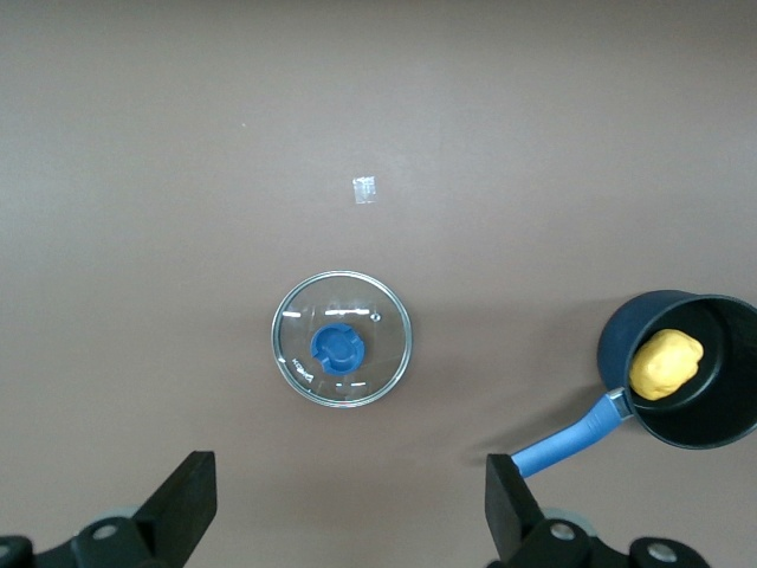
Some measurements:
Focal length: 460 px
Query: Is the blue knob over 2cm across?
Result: yep
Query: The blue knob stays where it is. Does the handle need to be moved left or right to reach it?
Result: left
